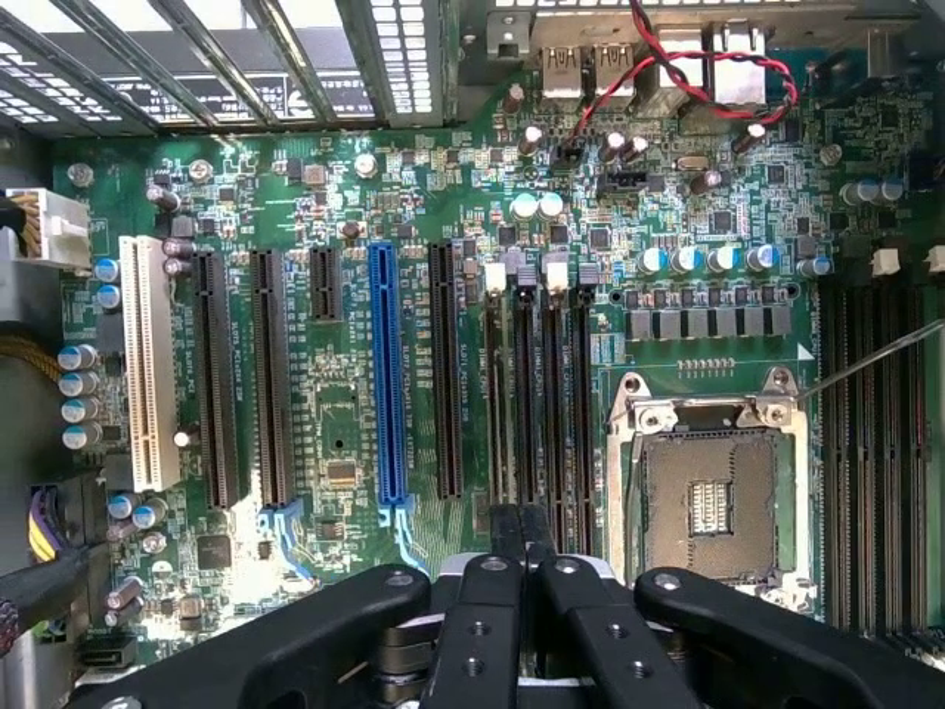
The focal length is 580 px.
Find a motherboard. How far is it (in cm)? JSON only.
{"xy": [365, 338], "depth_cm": 21.2}
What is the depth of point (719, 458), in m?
0.216
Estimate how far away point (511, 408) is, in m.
0.213
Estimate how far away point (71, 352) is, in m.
0.199
